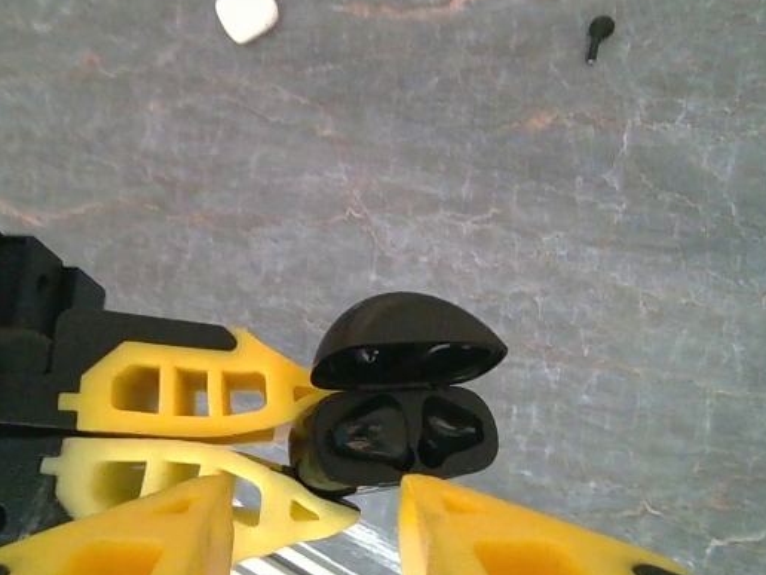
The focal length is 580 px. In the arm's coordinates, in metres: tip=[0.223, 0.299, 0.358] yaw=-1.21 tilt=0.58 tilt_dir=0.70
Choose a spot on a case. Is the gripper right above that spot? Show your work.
Case: at (406, 430)
Where the gripper would land: (346, 458)
Error right in the picture ~ 0.013 m
Error up in the picture ~ 0.005 m
Picture right, in the arm's axes = (cos(yaw), sin(yaw)) = (cos(-1.21), sin(-1.21)) = (0.353, -0.936)
Picture up, in the arm's axes = (-sin(yaw), cos(yaw)) = (0.936, 0.353)
Move = error right * picture right + error up * picture up = 0.013 * (0.353, -0.936) + 0.005 * (0.936, 0.353) = (0.009, -0.010) m
New position = tip + move = (0.223, 0.299) + (0.009, -0.010) = (0.232, 0.289) m
Length of the move = sqrt(0.009**2 + (-0.010)**2) = 0.013 m
Lined up (within 0.02 m)? 0.013 < 0.02, so yes
